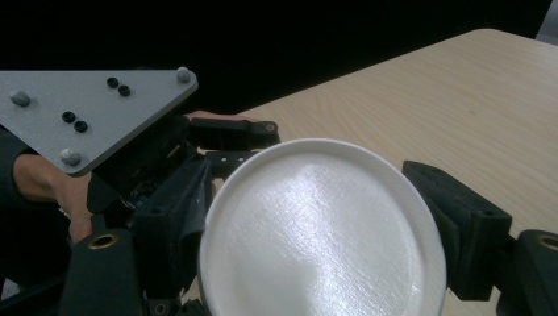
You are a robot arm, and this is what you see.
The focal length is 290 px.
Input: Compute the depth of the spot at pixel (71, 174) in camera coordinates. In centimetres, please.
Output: 10.5
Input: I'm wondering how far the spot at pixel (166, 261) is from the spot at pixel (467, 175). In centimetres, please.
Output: 29.7
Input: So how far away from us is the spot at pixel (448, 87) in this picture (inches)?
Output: 15.2
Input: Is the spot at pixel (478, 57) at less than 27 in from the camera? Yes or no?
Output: yes
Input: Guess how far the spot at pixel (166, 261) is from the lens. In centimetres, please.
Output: 6.6
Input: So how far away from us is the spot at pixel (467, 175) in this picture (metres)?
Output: 0.276
